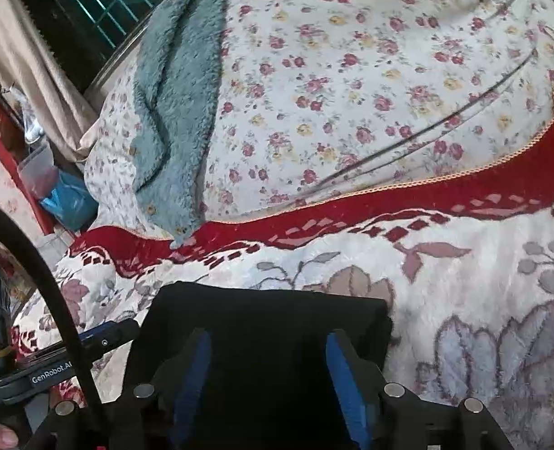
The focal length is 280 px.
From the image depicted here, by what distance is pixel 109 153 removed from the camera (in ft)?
2.704

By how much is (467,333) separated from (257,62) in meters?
0.541

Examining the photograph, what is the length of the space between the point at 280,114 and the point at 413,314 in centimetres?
41.2

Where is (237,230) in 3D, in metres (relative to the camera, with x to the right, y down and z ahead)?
(-0.079, 0.011, 0.552)

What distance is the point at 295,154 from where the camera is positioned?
18.79 inches

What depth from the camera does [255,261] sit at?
38.7 cm

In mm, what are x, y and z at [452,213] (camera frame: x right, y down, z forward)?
(211, -20, 290)

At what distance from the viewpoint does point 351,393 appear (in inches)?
3.01

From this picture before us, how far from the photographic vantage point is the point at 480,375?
130 mm

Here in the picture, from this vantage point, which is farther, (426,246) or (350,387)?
(426,246)

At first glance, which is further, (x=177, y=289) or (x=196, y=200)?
(x=196, y=200)

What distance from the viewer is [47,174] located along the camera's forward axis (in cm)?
87.3

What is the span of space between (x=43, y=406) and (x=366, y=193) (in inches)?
19.55

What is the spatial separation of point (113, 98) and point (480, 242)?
36.87 inches

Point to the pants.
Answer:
(266, 320)

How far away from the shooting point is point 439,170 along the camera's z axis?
0.375m

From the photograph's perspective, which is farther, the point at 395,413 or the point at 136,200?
the point at 136,200

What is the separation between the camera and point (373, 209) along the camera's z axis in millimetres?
380
